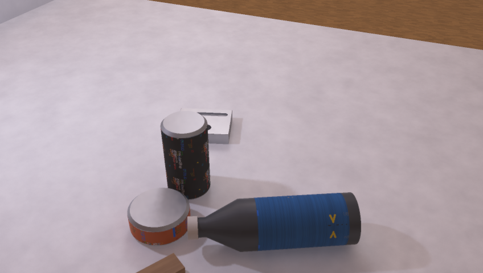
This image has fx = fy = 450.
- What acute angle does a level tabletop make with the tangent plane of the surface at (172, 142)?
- 90°
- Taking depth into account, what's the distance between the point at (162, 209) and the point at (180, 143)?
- 9.3cm
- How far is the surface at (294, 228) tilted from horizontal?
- 58°
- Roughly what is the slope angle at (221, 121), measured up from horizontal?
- 0°
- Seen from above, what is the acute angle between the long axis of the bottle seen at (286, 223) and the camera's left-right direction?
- 5°
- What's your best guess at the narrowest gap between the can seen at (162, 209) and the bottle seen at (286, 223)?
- 0.7cm
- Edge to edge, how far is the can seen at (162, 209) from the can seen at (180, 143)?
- 1.0cm
